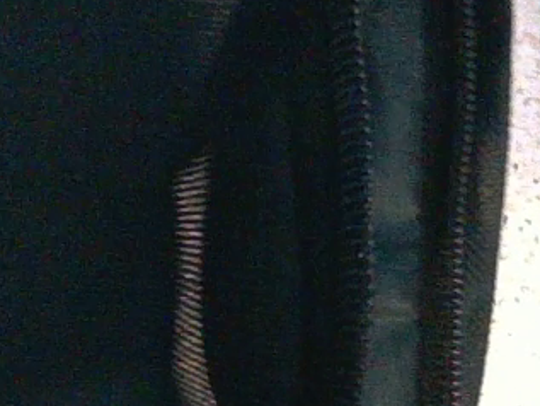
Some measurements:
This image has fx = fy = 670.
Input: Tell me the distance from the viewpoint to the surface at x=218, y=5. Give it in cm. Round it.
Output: 14
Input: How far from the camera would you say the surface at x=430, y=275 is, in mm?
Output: 126
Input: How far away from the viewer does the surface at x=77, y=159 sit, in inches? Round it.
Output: 5
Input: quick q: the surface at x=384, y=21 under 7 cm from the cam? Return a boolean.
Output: False
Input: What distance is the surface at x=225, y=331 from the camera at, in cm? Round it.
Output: 13
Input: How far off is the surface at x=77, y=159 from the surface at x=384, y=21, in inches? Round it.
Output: 3
